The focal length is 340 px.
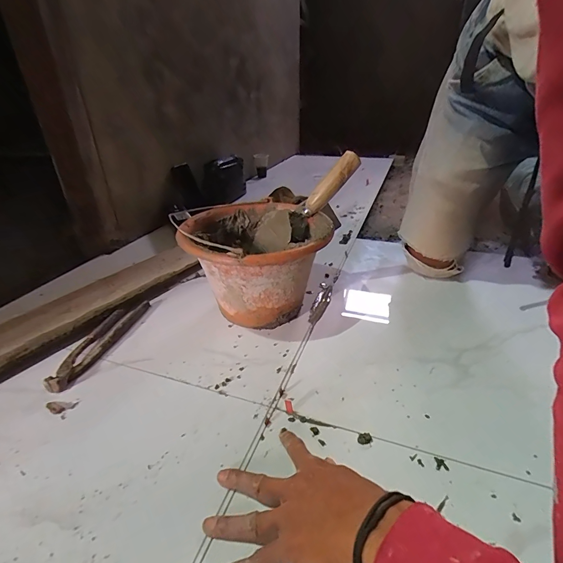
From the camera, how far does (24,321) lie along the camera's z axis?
2.036 feet

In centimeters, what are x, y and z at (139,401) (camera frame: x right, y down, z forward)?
(-19.3, 16.2, 46.8)

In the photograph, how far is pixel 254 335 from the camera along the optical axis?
1.916ft

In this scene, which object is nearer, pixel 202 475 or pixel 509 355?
pixel 202 475

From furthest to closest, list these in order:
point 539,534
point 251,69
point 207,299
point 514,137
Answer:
point 251,69, point 207,299, point 514,137, point 539,534

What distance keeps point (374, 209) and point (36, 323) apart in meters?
1.02

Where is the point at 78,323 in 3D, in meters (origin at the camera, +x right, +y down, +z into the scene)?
(-0.349, 0.072, 0.592)

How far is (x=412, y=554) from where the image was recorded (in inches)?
7.99

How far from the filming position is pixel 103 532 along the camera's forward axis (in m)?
0.33

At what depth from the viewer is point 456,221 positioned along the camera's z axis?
616 mm

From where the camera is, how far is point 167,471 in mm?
382

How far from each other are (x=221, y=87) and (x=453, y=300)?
1089 mm

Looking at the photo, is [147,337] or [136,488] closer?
[136,488]

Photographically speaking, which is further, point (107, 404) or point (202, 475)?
point (107, 404)

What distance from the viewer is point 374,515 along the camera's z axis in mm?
232

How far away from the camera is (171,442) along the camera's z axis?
0.41 m

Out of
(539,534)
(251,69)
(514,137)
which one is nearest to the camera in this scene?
(539,534)

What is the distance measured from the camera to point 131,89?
37.05 inches

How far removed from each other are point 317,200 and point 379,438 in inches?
15.25

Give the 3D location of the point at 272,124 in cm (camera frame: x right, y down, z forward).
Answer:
(-4.4, -77.4, 170.0)

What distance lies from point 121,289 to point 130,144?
0.56 meters

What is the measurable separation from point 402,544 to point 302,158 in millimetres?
2024

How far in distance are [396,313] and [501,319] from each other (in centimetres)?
17.5
